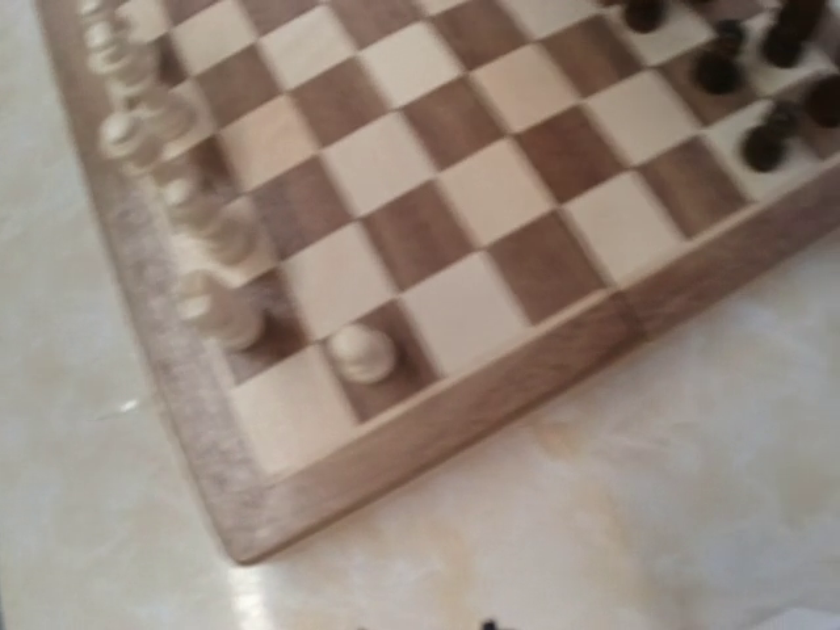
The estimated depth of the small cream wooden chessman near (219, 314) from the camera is 19 centimeters.
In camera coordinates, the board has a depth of 22 centimeters.
